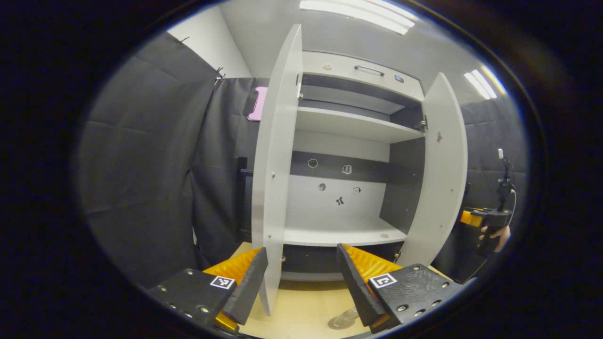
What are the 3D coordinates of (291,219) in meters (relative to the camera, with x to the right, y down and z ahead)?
(-0.041, 0.243, 0.649)

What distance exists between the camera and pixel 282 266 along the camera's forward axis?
0.528 metres

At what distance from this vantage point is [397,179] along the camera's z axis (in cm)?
61.7

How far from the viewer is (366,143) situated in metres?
0.712

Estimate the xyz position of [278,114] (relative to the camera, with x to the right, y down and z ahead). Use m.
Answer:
(-0.028, -0.081, 0.171)

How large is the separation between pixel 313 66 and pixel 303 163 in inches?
18.99

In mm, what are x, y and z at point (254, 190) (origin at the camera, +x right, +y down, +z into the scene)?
(-51, 23, 159)

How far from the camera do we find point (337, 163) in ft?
2.339

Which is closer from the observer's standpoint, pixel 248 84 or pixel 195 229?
pixel 195 229

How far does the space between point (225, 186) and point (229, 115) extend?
542 mm

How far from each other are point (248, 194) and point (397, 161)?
0.859 metres

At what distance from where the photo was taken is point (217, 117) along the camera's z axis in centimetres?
86.0

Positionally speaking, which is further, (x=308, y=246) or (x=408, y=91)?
(x=308, y=246)

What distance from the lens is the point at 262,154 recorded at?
0.513 ft

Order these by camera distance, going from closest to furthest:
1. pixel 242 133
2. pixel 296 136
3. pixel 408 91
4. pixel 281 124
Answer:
pixel 281 124
pixel 408 91
pixel 296 136
pixel 242 133

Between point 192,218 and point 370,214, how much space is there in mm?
1090

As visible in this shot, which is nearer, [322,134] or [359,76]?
[359,76]

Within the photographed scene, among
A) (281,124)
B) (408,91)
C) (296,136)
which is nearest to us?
(281,124)

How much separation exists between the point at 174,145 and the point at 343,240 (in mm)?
978

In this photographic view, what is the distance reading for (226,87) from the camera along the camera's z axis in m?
0.895

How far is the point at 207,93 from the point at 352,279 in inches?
50.63

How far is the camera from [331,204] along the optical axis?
2.373 ft

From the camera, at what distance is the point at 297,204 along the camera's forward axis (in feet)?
2.363
